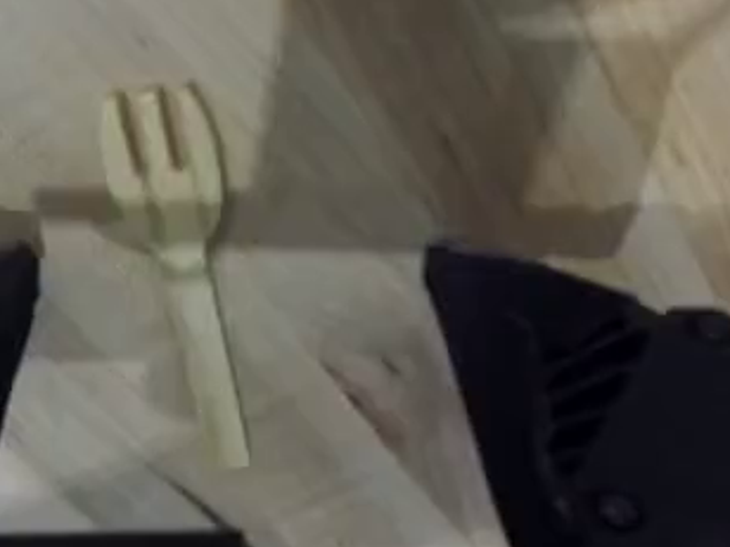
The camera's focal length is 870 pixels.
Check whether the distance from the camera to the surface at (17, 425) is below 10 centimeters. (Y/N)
N.
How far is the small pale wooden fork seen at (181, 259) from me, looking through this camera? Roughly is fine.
20 centimeters.
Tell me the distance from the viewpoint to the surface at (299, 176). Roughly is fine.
19 centimeters.
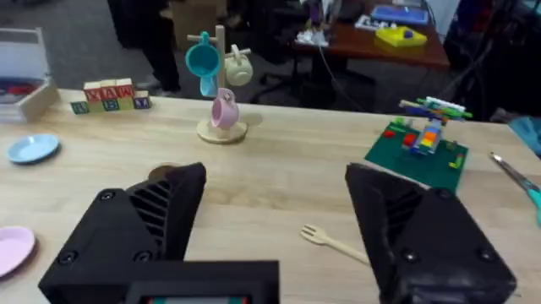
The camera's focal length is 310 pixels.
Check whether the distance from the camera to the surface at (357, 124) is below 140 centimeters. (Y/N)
Y.
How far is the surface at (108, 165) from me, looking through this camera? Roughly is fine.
53 centimeters.
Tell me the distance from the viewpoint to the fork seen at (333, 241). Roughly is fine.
43 centimeters.
